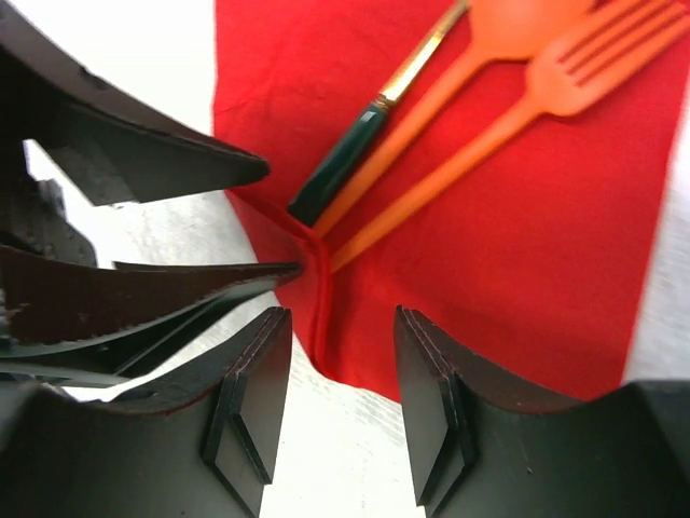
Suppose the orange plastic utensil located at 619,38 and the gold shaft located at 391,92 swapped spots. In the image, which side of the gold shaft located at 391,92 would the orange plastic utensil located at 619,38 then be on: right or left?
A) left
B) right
A) left
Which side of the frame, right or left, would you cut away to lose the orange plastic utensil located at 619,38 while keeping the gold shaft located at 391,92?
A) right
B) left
A) right
